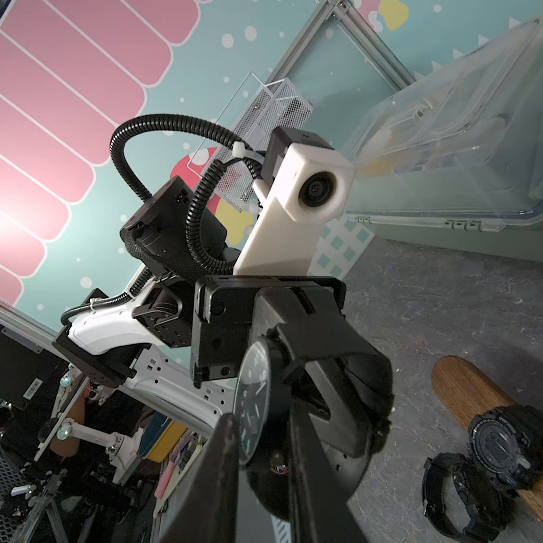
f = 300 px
Measured along the approach axis, the fingertips are short of the black watch at column 510, row 432 by ten centimetres.
With respect to the fingers, the black watch at column 510, row 432 is located on the right.
